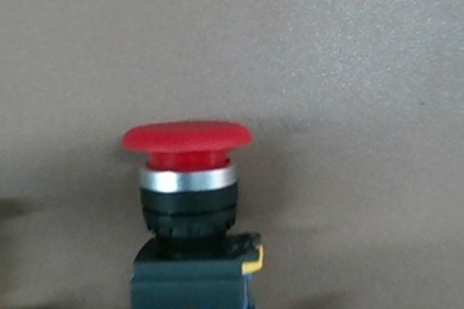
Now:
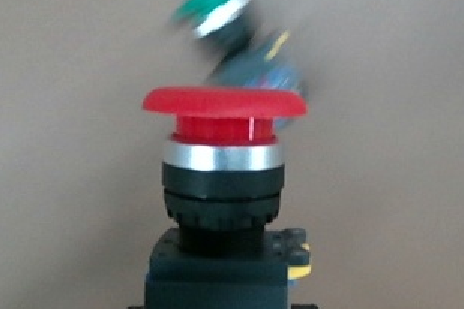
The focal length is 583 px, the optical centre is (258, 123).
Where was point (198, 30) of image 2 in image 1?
out of view
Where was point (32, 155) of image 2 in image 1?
out of view
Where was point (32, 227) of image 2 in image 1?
out of view
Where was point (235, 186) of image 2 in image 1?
moved
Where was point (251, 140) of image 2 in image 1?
moved
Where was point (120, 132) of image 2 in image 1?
out of view
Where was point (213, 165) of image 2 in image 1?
moved
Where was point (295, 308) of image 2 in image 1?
on the gripper
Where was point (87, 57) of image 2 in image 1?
out of view
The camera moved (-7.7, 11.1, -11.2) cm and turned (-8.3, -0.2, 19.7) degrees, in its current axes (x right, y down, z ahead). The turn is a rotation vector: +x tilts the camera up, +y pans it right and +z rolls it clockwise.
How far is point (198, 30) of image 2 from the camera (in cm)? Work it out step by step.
Same point in image 1: out of view, so can't triangulate
Depth: about 29.7 cm
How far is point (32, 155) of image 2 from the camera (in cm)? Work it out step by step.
Same point in image 1: out of view, so can't triangulate
Depth: about 33.2 cm
